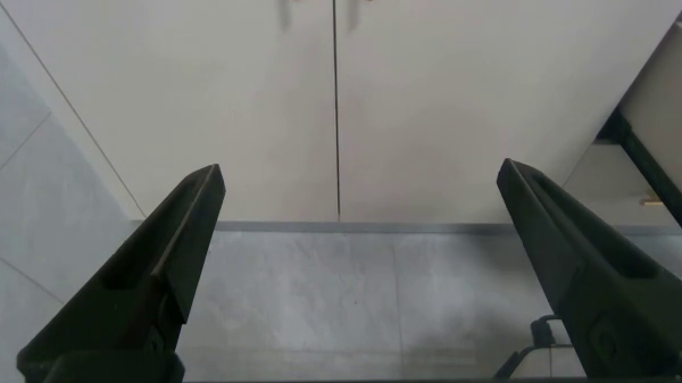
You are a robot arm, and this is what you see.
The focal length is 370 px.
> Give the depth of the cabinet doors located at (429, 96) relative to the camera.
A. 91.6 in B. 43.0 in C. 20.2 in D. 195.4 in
C
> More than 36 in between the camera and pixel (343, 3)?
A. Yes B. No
B
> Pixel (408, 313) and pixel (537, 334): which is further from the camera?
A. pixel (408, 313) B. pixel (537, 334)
A
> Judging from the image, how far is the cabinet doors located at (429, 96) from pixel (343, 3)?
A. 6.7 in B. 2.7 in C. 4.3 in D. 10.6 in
A
